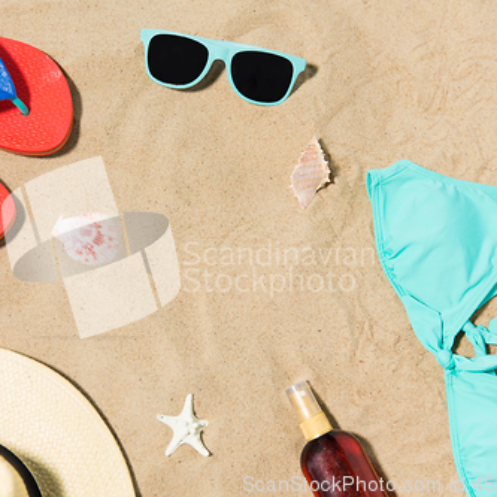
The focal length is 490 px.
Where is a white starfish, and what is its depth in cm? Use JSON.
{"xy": [185, 429], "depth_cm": 44.8}
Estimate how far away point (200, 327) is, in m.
0.47
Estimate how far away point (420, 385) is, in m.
0.47
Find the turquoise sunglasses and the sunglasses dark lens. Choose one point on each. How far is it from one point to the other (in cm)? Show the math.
Turquoise sunglasses: pixel (238, 58), depth ≈ 47.0 cm
Sunglasses dark lens: pixel (176, 58), depth ≈ 47.1 cm
Offset in the image plane ≈ 5.8 cm
Depth offset = 47.1 - 47.0 = 0.1 cm
Total distance = sqrt(offset in the image plane^2 + depth offset^2) = sqrt(5.8^2 + 0.1^2) = 5.8 cm
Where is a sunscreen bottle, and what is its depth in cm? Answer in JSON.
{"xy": [332, 452], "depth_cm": 42.7}
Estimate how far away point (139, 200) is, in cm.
47.7
